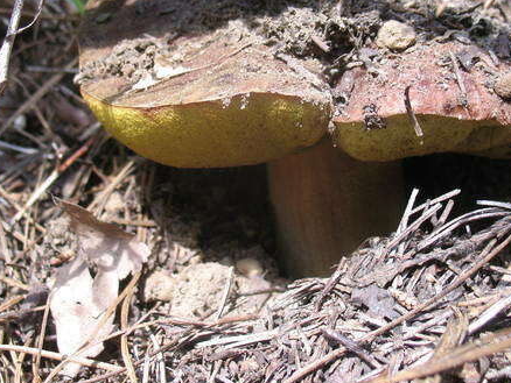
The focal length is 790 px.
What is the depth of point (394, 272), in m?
0.20
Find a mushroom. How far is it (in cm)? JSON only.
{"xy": [295, 103], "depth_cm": 19.1}
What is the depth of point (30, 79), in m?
0.29
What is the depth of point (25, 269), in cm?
23.5
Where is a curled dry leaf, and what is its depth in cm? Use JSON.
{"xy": [90, 290], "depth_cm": 22.2}
